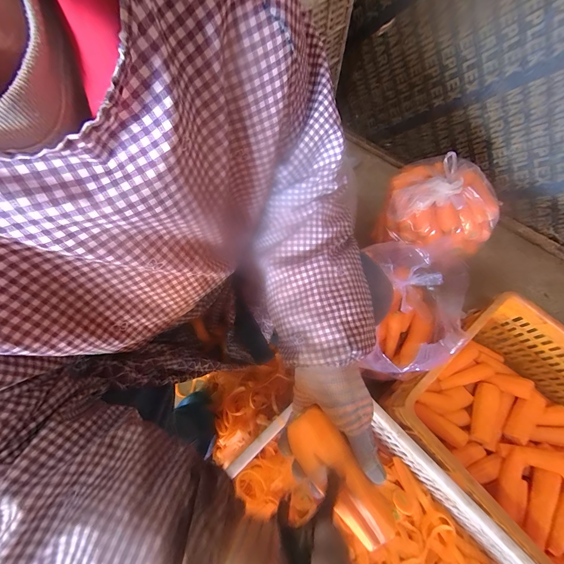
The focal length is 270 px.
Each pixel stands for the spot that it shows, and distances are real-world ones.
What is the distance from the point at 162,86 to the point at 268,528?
281mm

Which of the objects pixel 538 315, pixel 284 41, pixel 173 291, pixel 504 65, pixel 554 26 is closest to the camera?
pixel 284 41

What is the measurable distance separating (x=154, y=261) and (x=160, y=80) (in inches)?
3.95

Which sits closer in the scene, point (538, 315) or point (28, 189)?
point (28, 189)

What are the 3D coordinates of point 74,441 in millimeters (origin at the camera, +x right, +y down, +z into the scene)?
(-160, 123, 208)

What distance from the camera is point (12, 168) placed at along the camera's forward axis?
0.372 feet

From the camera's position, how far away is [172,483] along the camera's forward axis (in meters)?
0.196

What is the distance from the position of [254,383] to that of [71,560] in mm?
437

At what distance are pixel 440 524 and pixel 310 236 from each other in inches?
20.17

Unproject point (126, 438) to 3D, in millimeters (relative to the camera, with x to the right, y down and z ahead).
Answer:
(-125, 126, 217)

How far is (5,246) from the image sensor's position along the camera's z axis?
14.2 centimetres

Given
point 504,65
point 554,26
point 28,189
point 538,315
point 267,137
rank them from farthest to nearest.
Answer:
point 504,65, point 554,26, point 538,315, point 267,137, point 28,189

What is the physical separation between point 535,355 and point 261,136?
27.30 inches

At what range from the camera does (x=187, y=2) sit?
127mm

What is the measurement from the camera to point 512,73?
703mm

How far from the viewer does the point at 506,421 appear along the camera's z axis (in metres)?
0.546

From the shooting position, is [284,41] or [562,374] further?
[562,374]

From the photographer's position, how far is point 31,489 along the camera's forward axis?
0.174 meters

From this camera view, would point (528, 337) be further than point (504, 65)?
No

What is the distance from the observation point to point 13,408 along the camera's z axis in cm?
18.6

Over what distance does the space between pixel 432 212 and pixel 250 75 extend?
567mm

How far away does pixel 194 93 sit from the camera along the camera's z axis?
0.149 metres

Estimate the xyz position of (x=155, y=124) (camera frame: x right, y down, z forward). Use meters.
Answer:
(-0.059, -0.073, 0.126)
